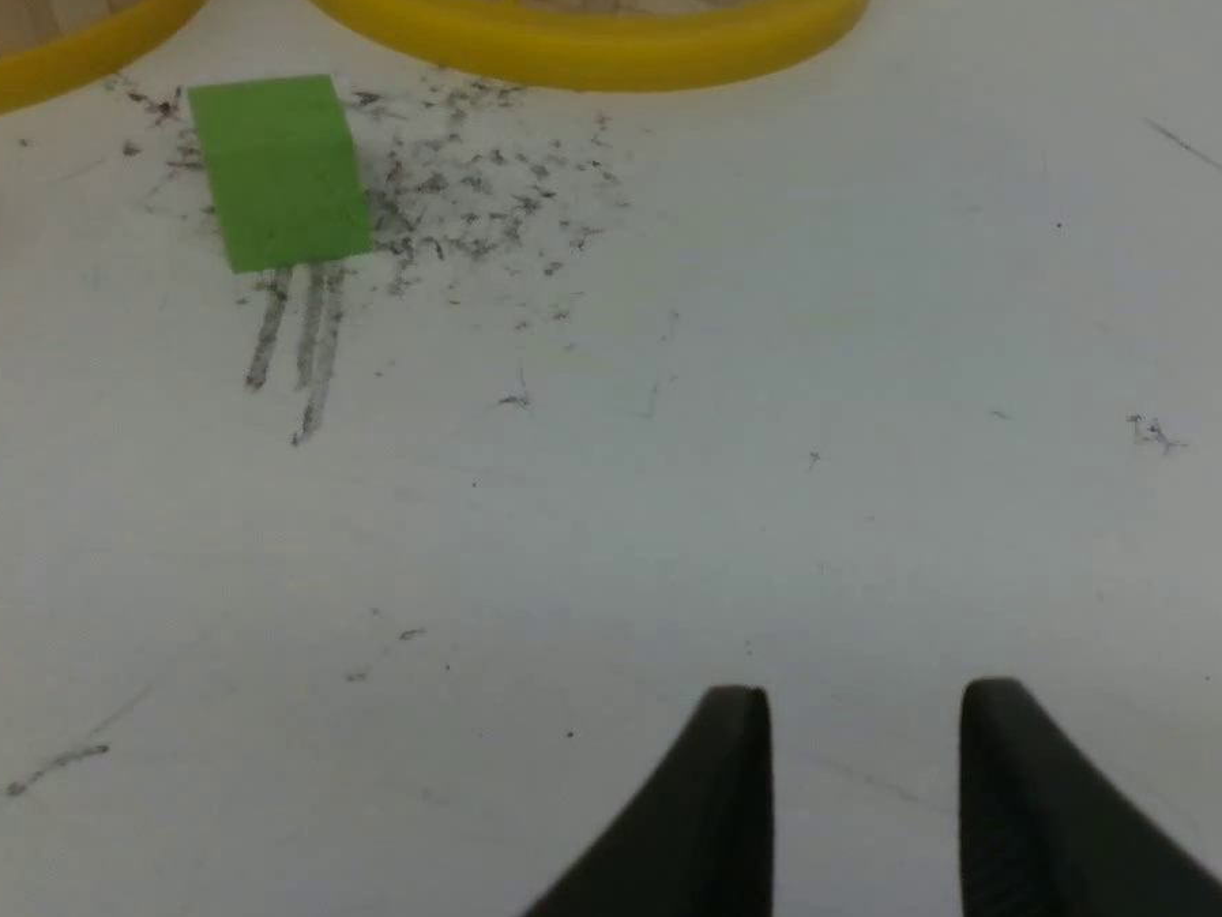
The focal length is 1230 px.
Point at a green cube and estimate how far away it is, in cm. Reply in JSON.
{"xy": [275, 135], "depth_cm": 25.4}
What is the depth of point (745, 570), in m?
0.23
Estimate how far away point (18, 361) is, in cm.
24.1
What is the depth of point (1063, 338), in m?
0.28
